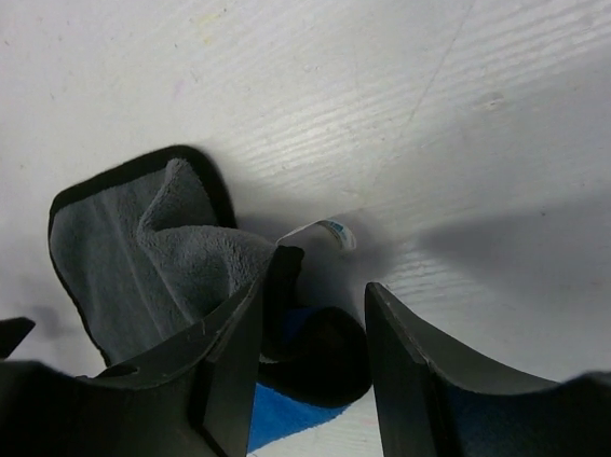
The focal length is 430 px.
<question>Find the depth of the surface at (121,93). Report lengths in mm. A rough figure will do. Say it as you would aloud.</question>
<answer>Two hundred thirty-six millimetres</answer>
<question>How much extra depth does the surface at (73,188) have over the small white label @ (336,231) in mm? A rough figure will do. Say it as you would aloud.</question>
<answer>One hundred four millimetres</answer>
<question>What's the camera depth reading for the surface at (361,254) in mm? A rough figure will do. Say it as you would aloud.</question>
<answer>One hundred eighty millimetres</answer>
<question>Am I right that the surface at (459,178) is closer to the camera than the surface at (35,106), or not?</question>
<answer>Yes</answer>
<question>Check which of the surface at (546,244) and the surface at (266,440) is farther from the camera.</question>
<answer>The surface at (266,440)</answer>
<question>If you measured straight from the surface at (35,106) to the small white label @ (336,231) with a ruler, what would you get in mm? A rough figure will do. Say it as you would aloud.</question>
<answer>Two hundred forty millimetres</answer>
